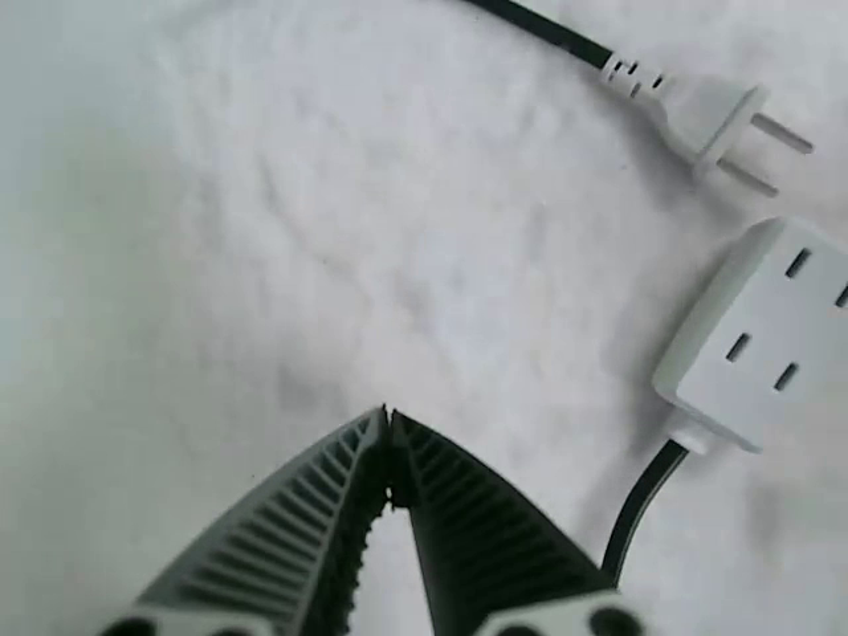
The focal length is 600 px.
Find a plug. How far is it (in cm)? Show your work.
Position in the image: (702, 113)
Edge pixels: (693, 172), (714, 77)
Span in the image = sqrt((714 - 693)^2 + (172 - 77)^2) = 97 px
Real span: about 2.2 cm
Depth = focal length * real span / span in the image = 600 * 2.2 / 97 = 13.6 cm
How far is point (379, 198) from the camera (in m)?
0.169
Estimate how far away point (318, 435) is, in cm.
17.0
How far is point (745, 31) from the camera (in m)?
0.154
